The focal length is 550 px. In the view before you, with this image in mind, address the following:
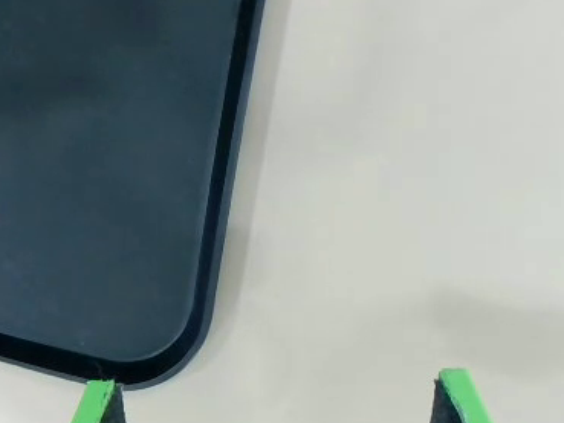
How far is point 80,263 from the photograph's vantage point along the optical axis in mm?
311

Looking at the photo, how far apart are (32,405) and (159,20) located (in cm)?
25.6

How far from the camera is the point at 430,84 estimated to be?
0.294m

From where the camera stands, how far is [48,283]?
0.313m

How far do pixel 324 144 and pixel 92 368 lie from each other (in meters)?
0.190

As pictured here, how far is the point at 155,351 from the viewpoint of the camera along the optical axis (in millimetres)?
314

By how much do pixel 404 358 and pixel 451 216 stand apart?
8.7cm

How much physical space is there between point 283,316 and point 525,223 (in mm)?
150

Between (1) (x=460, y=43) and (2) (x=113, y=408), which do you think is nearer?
(2) (x=113, y=408)

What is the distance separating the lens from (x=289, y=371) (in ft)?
1.036

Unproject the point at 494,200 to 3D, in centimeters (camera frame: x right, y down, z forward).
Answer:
(12.1, -0.7, 30.0)

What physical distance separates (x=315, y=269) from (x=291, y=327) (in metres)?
0.037

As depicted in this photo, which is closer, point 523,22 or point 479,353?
point 523,22

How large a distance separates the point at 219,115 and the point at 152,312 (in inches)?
4.69

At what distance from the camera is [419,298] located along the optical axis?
1.010 ft

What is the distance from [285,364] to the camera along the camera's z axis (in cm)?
31.5

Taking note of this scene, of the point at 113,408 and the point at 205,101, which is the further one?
the point at 205,101

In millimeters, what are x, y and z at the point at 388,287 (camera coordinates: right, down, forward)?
(61, 43, 308)

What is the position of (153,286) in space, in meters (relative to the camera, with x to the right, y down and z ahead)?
(-0.074, 0.043, 0.310)

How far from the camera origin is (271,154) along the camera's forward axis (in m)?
0.302

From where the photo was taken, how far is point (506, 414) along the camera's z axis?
12.37 inches
